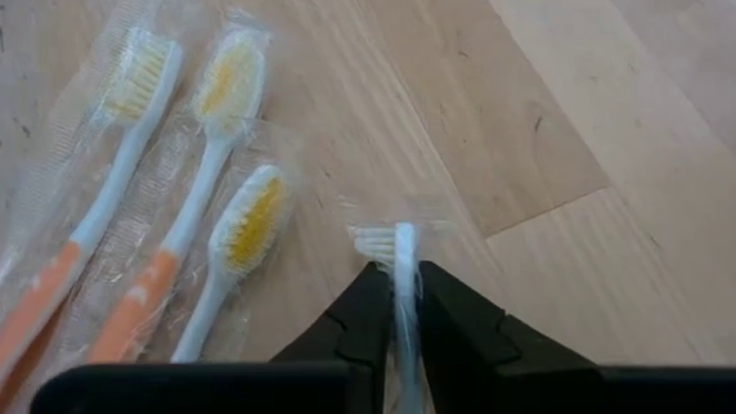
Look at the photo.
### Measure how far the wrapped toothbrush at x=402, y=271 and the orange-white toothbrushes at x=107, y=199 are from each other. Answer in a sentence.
The estimated distance from the orange-white toothbrushes at x=107, y=199 to the wrapped toothbrush at x=402, y=271 is 3.3 inches.

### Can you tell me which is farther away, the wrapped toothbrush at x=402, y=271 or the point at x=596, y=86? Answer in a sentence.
Of the pair the wrapped toothbrush at x=402, y=271 and the point at x=596, y=86, the one farther out is the point at x=596, y=86.

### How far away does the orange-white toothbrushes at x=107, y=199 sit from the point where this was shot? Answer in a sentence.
The estimated depth of the orange-white toothbrushes at x=107, y=199 from the camera is 4.5 inches.

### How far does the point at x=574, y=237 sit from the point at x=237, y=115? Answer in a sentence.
The segment joining the point at x=237, y=115 and the point at x=574, y=237 has a length of 4.2 inches.

